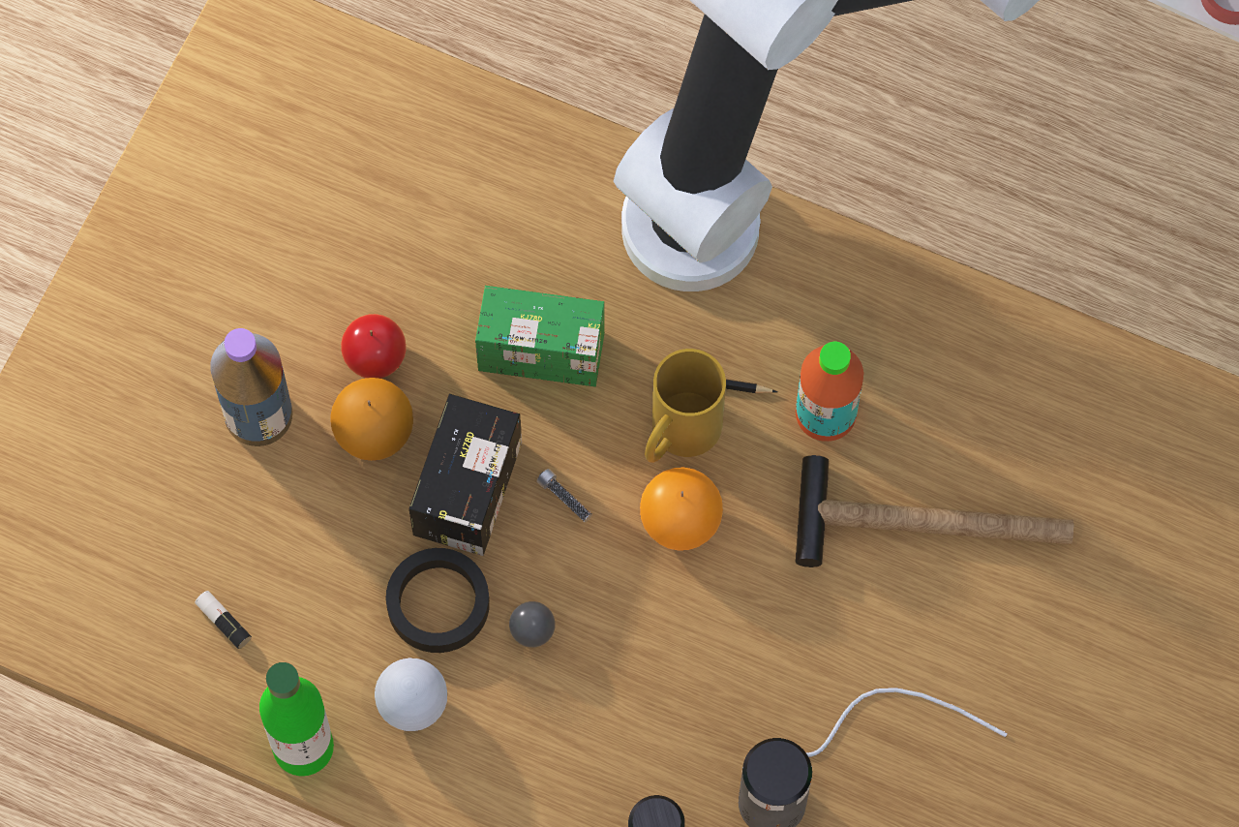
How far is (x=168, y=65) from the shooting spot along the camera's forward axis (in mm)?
4697

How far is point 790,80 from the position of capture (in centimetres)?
469.1

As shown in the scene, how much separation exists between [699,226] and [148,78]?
58.66 inches

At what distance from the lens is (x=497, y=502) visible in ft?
11.251

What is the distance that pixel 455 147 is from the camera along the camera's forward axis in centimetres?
360.9

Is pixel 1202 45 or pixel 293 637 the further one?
pixel 1202 45

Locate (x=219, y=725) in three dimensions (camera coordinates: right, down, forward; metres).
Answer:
(-0.394, 0.307, 3.379)

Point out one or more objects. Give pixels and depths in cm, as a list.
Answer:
- box (466, 474): 338.9 cm
- bottle (829, 392): 338.3 cm

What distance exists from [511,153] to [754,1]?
1.744 feet

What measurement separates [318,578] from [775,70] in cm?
68.6

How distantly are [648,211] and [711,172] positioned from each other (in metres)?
0.102

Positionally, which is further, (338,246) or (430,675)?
(338,246)

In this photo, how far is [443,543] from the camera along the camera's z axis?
11.302 ft

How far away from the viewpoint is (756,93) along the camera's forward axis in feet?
10.764

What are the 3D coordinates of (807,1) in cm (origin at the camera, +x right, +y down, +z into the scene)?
(17.2, -37.6, 313.7)

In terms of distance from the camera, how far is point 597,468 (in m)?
3.478

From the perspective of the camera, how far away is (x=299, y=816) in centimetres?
431.4
